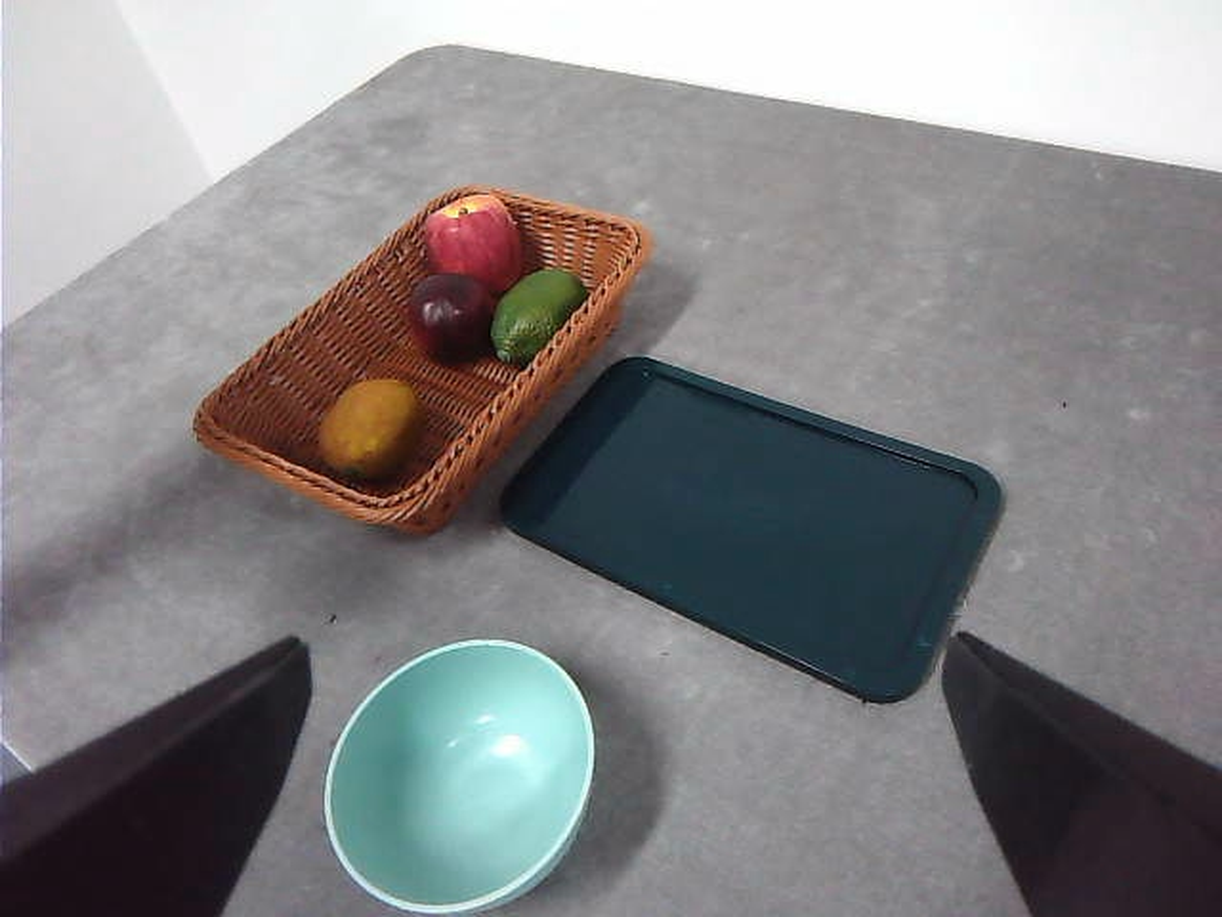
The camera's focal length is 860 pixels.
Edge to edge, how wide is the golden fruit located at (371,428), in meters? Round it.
0.06 m.
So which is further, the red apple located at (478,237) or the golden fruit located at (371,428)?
The red apple.
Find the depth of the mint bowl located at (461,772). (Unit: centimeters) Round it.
43 cm.
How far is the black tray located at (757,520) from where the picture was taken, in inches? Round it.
20 in.
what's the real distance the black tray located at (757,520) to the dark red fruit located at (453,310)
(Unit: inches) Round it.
10 in.
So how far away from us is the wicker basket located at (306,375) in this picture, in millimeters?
597 mm.
